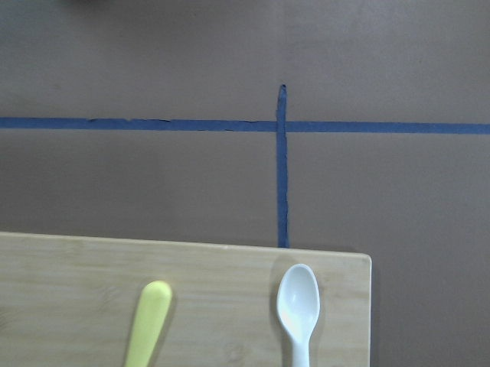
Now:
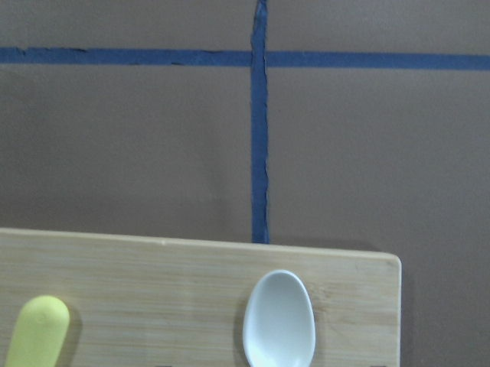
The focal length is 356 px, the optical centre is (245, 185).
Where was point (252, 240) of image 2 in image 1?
[278, 245]
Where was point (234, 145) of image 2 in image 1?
[266, 184]
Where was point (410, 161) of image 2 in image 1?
[379, 194]
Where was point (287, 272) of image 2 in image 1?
[303, 265]
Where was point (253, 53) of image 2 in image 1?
[277, 122]
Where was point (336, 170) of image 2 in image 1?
[331, 200]
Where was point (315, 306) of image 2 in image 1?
[319, 287]
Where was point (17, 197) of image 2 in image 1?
[127, 219]
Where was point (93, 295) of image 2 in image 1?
[183, 281]
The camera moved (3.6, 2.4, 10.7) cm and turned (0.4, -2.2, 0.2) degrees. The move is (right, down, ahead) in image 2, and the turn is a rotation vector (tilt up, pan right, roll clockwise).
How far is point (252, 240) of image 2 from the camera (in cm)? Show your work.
In image 1: (278, 245)
Lens distortion: small
With the camera's turn undone = (278, 245) rotated by (-0.4, 2.2, -0.2) degrees = (292, 248)
Parallax in x = 292 − 252 = 40 px
Pixels from centre = 292 − 245 = 47 px
Depth = (focal length × move right − pixels from centre × move ahead) ÷ parallax = (356 × 3.6 − 47 × 10.7) ÷ 40 = (1281.6 − 502.9) ÷ 40 = 778.7 ÷ 40 = 19.5 cm
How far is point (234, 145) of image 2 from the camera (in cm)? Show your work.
In image 1: (266, 184)
Lens distortion: small
With the camera's turn undone = (266, 184) rotated by (-0.4, 2.2, -0.2) degrees = (280, 186)
Parallax in x = 280 − 234 = 46 px
Pixels from centre = 280 − 245 = 35 px
Depth = (focal length × move right − pixels from centre × move ahead) ÷ parallax = (356 × 3.6 − 35 × 10.7) ÷ 46 = (1281.6 − 374.5) ÷ 46 = 907.1 ÷ 46 = 19.7 cm
